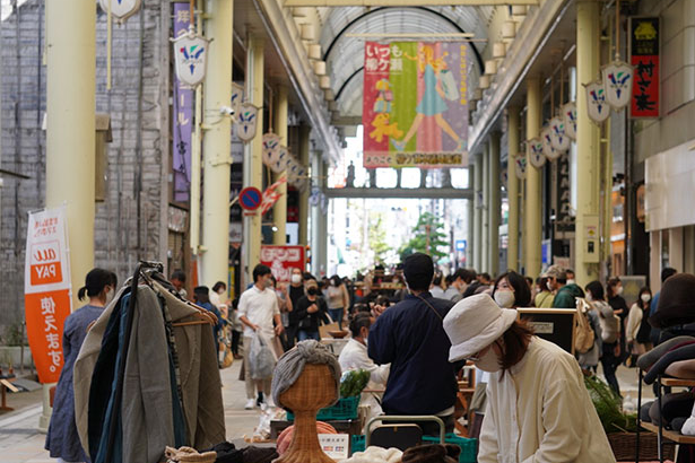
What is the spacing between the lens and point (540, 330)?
7.48 meters

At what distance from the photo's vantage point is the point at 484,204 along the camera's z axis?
51446mm

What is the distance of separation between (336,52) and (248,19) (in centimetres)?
2753

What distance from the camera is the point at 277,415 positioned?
11.0m

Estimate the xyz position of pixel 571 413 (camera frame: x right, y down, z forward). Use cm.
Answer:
(75, 61, 404)

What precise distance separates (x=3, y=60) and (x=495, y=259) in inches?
1145

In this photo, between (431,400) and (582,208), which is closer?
(431,400)

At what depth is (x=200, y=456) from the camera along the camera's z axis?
15.8ft

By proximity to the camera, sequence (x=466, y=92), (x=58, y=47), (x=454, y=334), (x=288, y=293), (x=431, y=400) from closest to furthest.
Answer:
1. (x=454, y=334)
2. (x=431, y=400)
3. (x=58, y=47)
4. (x=288, y=293)
5. (x=466, y=92)

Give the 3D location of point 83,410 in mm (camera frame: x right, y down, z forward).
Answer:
(-1239, 839, 5641)

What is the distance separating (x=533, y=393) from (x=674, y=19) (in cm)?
1805

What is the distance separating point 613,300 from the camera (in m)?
18.0

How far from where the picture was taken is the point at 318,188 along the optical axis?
50101 millimetres

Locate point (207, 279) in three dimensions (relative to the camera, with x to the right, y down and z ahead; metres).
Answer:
(-2.41, 0.82, 20.65)

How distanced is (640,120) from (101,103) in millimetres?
10598

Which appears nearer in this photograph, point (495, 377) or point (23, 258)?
point (495, 377)

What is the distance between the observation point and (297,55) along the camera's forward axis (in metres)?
33.4

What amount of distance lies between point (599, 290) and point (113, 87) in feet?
37.5

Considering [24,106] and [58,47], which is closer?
[58,47]

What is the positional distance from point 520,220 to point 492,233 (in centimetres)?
681

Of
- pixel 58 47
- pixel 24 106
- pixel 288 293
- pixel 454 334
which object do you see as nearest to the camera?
pixel 454 334

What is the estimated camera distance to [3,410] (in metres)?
13.7

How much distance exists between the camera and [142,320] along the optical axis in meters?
5.39
